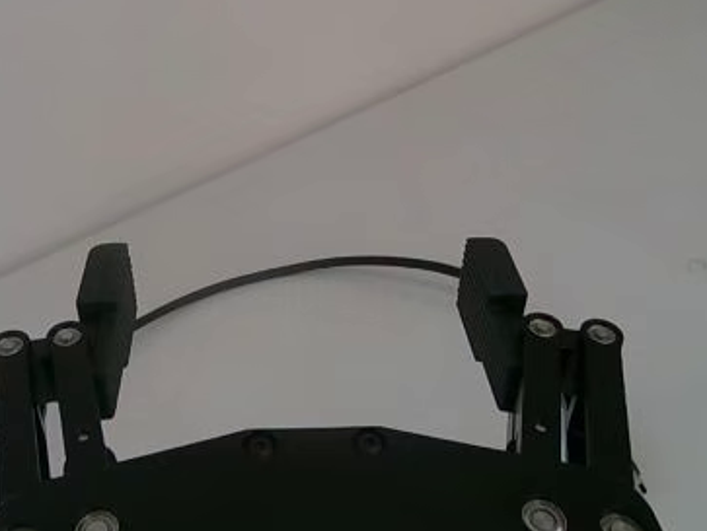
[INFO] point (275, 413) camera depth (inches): 13.4
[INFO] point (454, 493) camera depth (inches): 4.4
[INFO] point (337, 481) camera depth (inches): 4.4
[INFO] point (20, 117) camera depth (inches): 17.1
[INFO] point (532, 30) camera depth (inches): 24.1
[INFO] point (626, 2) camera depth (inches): 24.3
